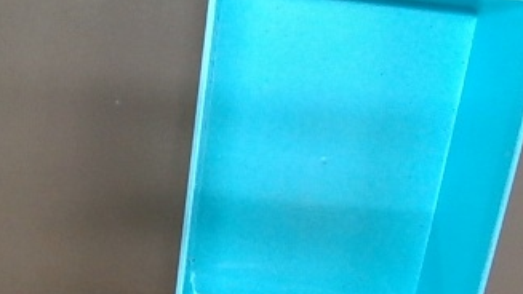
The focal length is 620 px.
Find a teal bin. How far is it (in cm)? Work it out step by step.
Pixel: (367, 101)
Endpoints: (191, 160), (507, 195)
Span in the image = √((507 − 191)² + (195 − 160)²) = 318 px
True span ≈ 25.9 cm
Distance = focal length × true span / span in the image = 620 × 25.9 / 318 = 50.5 cm
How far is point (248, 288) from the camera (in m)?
0.597
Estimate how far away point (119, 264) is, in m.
0.591
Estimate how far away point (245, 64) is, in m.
0.539
